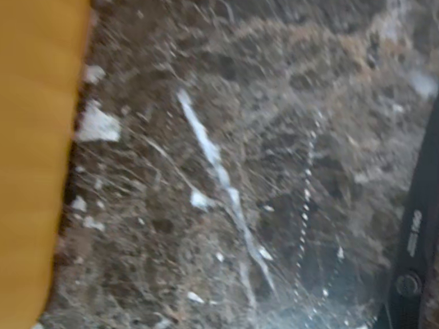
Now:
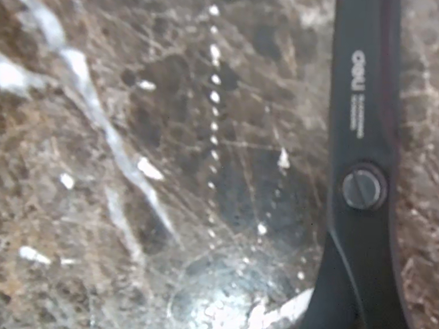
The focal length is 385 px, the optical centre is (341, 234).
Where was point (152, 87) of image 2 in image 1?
[272, 210]
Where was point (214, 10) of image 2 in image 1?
[308, 172]
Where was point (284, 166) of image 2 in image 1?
[340, 257]
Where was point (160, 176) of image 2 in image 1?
[271, 258]
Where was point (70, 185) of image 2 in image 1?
[221, 259]
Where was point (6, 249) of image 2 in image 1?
[181, 292]
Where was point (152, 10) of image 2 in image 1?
[276, 170]
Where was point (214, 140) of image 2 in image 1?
[302, 240]
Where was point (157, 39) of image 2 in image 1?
[277, 185]
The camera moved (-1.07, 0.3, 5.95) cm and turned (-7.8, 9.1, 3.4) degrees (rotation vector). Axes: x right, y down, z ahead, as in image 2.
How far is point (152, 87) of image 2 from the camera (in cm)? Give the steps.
Same point in image 1: (272, 210)
Lens distortion: small, but non-square pixels can throw off triangulation
Estimated depth: about 8.4 cm
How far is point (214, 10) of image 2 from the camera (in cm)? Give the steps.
Same point in image 1: (308, 172)
Lens distortion: small, but non-square pixels can throw off triangulation
Estimated depth: about 8.0 cm
